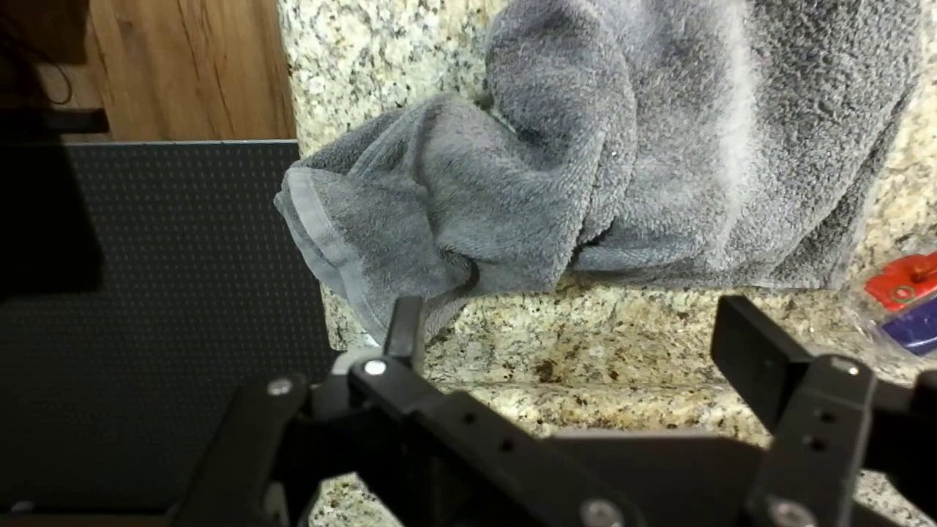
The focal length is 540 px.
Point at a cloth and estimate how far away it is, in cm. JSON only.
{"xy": [505, 198], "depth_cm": 28.9}
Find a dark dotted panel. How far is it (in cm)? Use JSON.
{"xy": [197, 219], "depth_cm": 137.6}
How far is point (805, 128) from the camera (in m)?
0.34
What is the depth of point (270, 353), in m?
1.54
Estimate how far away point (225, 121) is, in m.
1.28
